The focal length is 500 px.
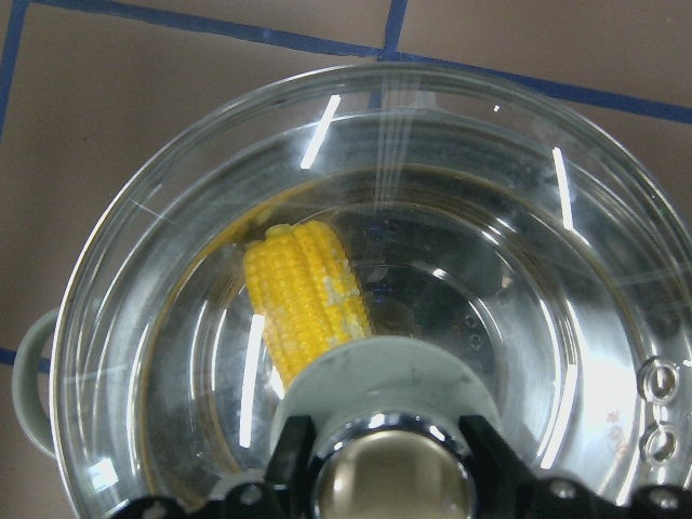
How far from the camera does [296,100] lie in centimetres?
19.0

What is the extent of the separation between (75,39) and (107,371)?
244 millimetres

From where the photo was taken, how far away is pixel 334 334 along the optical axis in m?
0.23

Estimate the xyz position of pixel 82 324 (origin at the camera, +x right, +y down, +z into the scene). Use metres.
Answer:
(-0.098, 0.024, 0.186)

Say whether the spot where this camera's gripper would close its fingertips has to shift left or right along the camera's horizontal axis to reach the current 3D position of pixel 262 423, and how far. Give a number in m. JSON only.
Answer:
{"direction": "left", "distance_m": 0.053}

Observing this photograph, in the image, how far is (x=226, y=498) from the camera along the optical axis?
0.11m

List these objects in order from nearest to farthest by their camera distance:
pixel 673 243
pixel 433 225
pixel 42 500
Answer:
pixel 673 243 < pixel 433 225 < pixel 42 500

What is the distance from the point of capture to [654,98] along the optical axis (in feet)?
1.02

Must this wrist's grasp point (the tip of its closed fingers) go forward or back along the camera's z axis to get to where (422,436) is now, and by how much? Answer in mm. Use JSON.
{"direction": "back", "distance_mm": 33}

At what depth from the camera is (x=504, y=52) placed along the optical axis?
12.34 inches

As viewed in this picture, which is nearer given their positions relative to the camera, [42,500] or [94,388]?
[94,388]

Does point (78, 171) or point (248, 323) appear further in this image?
point (78, 171)

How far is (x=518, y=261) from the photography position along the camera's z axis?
0.811 ft

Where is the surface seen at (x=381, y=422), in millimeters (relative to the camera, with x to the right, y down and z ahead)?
(8, 42, 130)

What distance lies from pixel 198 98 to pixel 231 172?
0.16m

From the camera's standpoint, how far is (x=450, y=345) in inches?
11.31

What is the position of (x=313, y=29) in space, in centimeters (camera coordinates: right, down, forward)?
(-2.2, -14.6, 31.9)

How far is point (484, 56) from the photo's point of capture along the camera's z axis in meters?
0.31

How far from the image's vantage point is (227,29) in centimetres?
32.1

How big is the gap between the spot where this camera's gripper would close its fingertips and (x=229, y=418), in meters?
0.10

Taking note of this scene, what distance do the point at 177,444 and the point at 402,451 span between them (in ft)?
0.42

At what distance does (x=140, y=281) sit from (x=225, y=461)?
9.7cm

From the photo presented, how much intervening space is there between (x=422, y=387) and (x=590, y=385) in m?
0.11

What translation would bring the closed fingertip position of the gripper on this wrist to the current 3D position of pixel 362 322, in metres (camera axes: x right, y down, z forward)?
(-0.005, -0.028, 0.079)

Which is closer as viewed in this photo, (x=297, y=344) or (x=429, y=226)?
(x=297, y=344)

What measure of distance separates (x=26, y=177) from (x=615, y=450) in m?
0.37

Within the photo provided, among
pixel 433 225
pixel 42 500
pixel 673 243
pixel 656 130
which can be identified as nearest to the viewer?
pixel 673 243
